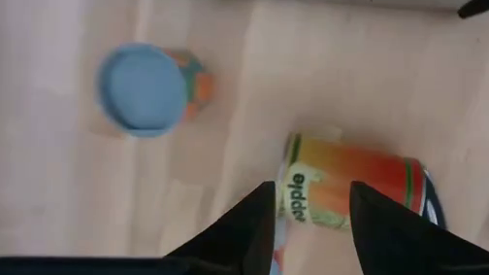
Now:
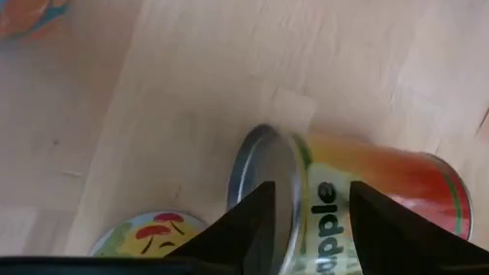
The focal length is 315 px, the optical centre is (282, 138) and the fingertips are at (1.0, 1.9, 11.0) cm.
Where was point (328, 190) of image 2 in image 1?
[299, 177]
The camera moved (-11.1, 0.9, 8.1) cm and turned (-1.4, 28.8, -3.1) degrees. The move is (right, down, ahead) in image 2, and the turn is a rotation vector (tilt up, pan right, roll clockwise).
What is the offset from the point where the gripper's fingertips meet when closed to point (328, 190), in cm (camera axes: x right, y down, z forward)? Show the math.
Same point in image 1: (299, 177)
Lens distortion: small
Corrected for the turn = (299, 177) rotated by (1.4, -28.8, 3.1) degrees = (128, 169)
Shift in x = 128 - 328 = -200 px
Pixels from centre = 128 - 282 = -154 px
Depth = (focal length * move right - pixels from centre * move ahead) / shift = (315 * (-11.1) - (-154) * 8.1) / (-200) = (-3496.5 - (-1247.4)) / (-200) = -2249.1 / (-200) = 11.2 cm
Right of the camera = (x - centre x) * depth / focal length = (328 - 282) * 11.2 / 315 = 1.6 cm
Down from the camera = (y - centre y) * depth / focal length = (190 - 138) * 11.2 / 315 = 1.8 cm
From the fingertips = (right, down, depth) - fingertips = (1.6, 1.8, 11.2) - (1.0, 1.9, 11.0) = (0.6, -0.1, 0.2) cm
If I closed now, would that point be between the fingertips? yes
